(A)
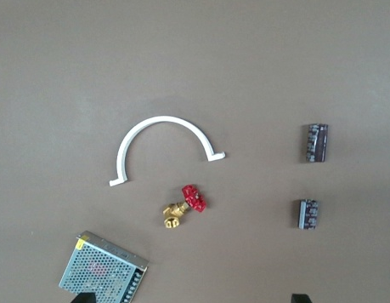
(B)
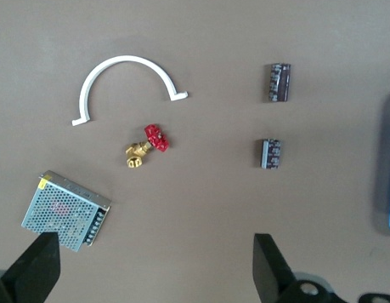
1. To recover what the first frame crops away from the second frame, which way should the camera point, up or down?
down
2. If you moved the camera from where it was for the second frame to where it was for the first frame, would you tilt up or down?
up
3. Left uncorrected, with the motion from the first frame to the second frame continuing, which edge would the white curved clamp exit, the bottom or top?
top
